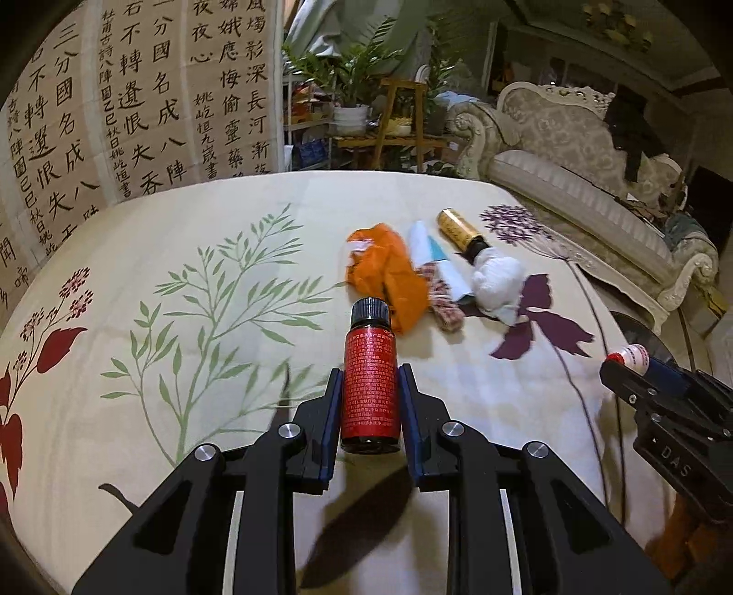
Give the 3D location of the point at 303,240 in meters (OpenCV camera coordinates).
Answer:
(-0.061, -0.062, 0.248)

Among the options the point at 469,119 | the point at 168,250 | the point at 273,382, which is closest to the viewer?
the point at 273,382

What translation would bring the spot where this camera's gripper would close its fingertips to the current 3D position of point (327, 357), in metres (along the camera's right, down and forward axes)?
(-0.025, -0.005, 0.035)

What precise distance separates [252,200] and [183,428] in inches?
10.69

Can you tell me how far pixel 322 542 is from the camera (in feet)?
0.308

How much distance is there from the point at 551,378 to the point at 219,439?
0.690 feet

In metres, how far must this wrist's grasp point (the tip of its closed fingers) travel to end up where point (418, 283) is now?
0.066

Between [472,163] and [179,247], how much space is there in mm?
1574

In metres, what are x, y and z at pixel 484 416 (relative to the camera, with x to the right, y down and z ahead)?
(0.065, 0.062, 0.143)

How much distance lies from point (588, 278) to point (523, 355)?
64.34 inches

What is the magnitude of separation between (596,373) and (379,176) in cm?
35.5

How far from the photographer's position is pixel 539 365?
0.552 feet

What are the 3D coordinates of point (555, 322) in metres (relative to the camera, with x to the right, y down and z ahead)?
(0.154, 0.012, 0.198)

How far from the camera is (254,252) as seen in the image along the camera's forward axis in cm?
23.2

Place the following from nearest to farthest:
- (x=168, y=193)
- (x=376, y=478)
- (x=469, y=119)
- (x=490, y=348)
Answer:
(x=376, y=478) < (x=490, y=348) < (x=168, y=193) < (x=469, y=119)

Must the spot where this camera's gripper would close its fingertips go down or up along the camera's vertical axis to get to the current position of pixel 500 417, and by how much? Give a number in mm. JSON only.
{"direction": "down", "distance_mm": 29}

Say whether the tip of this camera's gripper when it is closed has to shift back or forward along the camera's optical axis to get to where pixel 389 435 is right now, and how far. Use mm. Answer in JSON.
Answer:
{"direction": "back", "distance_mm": 34}

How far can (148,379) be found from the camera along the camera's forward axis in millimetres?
137

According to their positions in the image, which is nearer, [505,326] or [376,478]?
[376,478]

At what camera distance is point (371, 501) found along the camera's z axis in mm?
110

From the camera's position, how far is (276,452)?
6.6 centimetres

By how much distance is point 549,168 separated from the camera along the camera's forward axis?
3.836 feet

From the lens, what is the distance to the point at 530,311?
205 mm

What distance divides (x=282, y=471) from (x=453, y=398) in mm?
115

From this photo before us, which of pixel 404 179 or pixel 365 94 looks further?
pixel 365 94

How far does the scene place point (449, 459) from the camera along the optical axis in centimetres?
6.9

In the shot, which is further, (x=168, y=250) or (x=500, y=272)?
(x=168, y=250)
